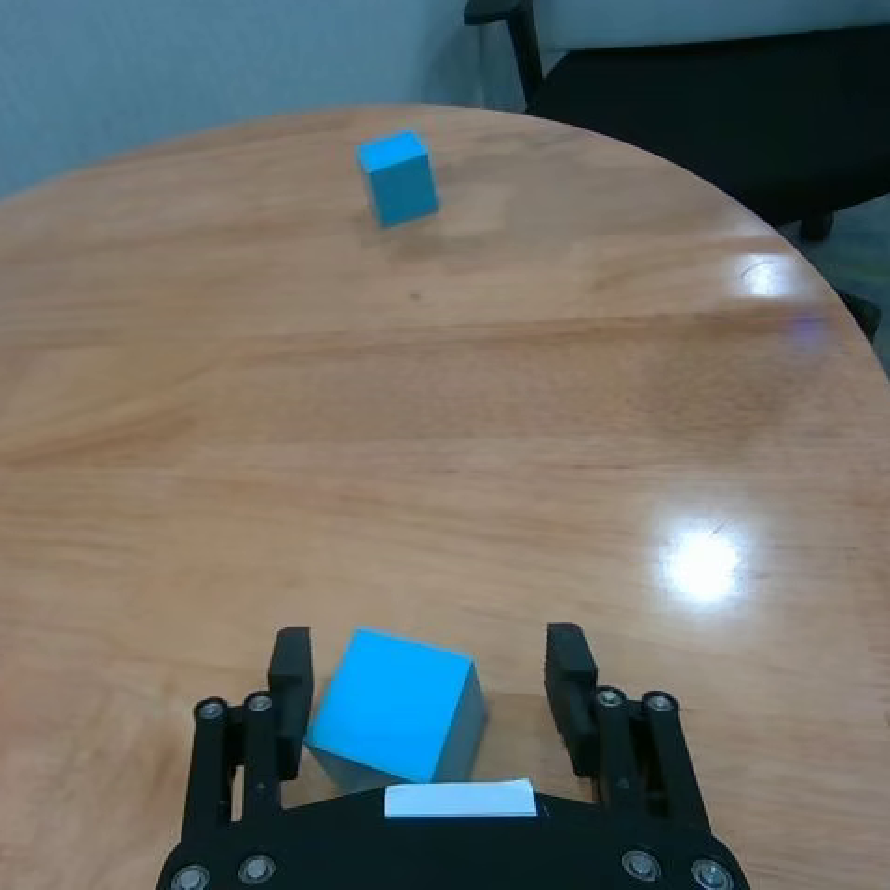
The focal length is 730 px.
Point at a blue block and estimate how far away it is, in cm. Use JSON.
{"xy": [401, 187], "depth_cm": 34.4}
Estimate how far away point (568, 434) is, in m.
0.242
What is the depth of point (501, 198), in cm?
35.2
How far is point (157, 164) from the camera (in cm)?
47.8
